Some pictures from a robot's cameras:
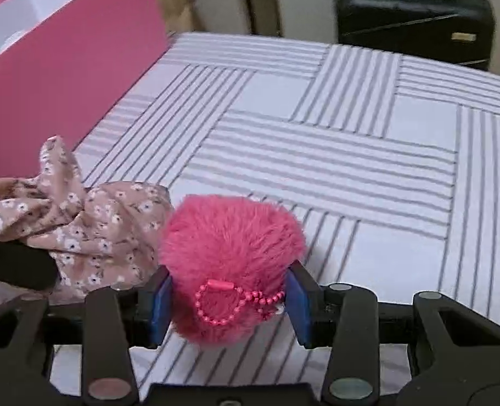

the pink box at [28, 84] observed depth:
25 cm
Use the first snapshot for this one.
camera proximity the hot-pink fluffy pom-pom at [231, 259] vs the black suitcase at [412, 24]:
the hot-pink fluffy pom-pom
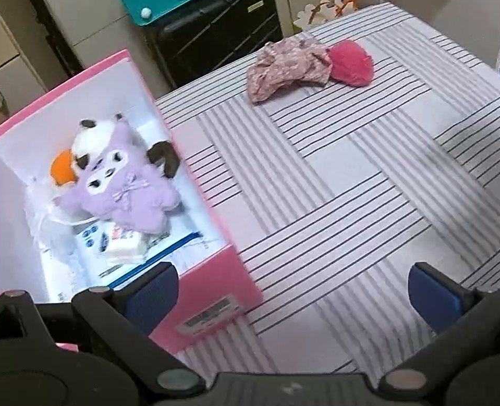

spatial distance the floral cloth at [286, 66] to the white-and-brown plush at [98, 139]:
21 cm
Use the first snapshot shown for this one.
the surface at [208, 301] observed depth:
14 cm
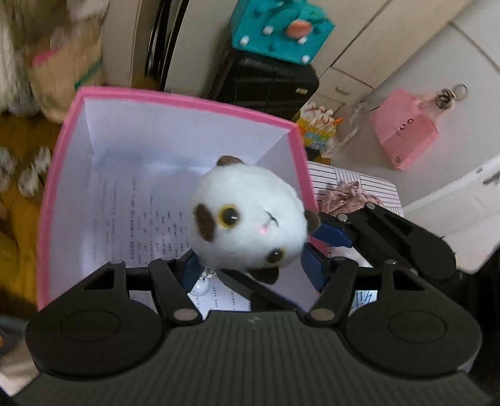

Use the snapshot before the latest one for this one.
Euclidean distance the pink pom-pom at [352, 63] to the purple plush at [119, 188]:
28 cm
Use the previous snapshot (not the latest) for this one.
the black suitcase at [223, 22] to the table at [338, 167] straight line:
69 cm
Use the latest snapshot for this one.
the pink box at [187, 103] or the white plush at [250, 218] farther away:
the pink box
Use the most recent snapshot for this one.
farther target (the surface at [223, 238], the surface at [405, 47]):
the surface at [405, 47]
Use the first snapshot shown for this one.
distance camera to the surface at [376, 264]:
21 cm
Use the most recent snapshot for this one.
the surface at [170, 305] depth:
6 cm
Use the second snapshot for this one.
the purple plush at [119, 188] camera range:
32 cm
